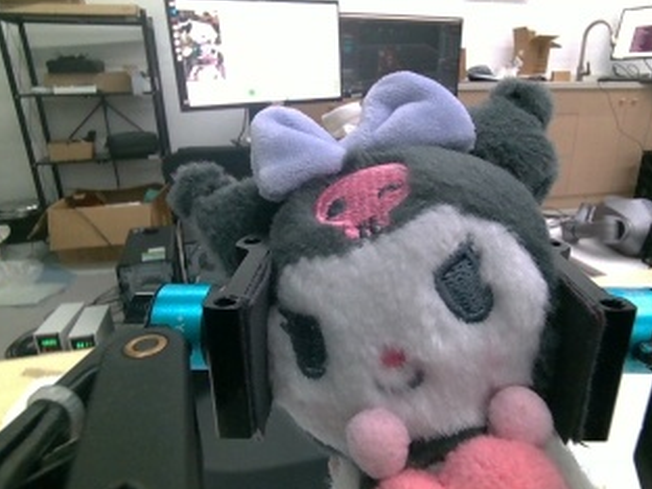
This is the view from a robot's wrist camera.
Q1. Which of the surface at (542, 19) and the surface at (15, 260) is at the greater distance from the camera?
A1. The surface at (542, 19).

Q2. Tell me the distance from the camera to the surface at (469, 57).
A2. 3.04 m.

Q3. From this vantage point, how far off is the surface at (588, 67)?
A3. 3.25 m.

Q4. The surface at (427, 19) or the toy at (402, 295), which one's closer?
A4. The toy at (402, 295).

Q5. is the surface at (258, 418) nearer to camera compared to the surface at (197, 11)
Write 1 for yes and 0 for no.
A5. 1

